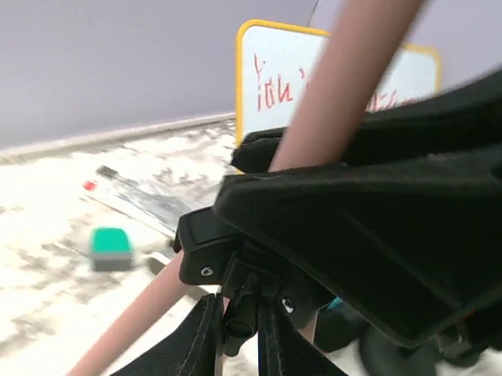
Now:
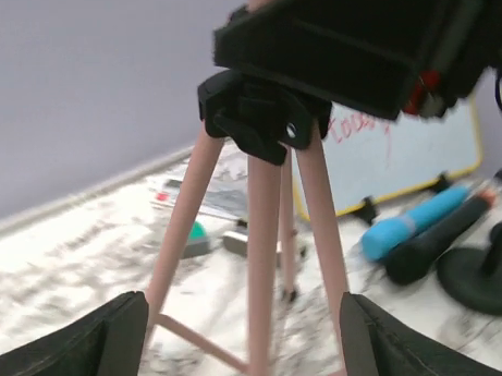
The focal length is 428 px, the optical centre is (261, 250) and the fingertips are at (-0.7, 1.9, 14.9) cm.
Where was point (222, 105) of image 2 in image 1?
[209, 257]
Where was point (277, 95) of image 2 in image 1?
[282, 268]
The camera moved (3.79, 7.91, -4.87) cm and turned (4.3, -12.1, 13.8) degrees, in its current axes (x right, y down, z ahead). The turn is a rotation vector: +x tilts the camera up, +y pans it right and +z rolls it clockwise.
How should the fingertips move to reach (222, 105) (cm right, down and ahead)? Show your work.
In image 1: (209, 257)
Lens distortion: small
With the camera's turn undone = (209, 257) rotated by (-4.3, 12.1, -13.8) degrees = (306, 290)
Disparity in y = 290 - 105 = 185 px
Pixels from centre = 290 - 250 = 40 px
Depth = (focal length * move down - pixels from centre * move ahead) / disparity = (428 * 7.91 - 40 * (-4.87)) / 185 = (3385.48 - (-194.8)) / 185 = 3580.28 / 185 = 19.4 cm
Right of the camera = (x - centre x) * depth / focal length = (222 - 261) * 19.4 / 428 = -1.8 cm
Down from the camera = (y - centre y) * depth / focal length = (105 - 250) * 19.4 / 428 = -6.6 cm
From the fingertips = (right, down, depth) - fingertips = (-1.8, -6.6, 19.4) - (-0.7, 1.9, 14.9) = (-1.1, -8.5, 4.5) cm
Between the fingers? no
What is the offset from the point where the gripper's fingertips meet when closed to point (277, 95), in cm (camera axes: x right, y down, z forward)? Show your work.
In image 1: (282, 268)
Lens distortion: small
With the camera's turn undone = (282, 268) rotated by (-4.3, 12.1, -13.8) degrees = (382, 284)
Disparity in y = 284 - 95 = 189 px
Pixels from centre = 284 - 250 = 34 px
Depth = (focal length * move down - pixels from centre * move ahead) / disparity = (428 * 7.91 - 34 * (-4.87)) / 189 = (3385.48 - (-165.58)) / 189 = 3551.06 / 189 = 18.8 cm
Right of the camera = (x - centre x) * depth / focal length = (277 - 261) * 18.8 / 428 = 0.7 cm
Down from the camera = (y - centre y) * depth / focal length = (95 - 250) * 18.8 / 428 = -6.8 cm
From the fingertips = (right, down, depth) - fingertips = (0.7, -6.8, 18.8) - (-0.7, 1.9, 14.9) = (1.4, -8.7, 3.9) cm
Between the fingers? no
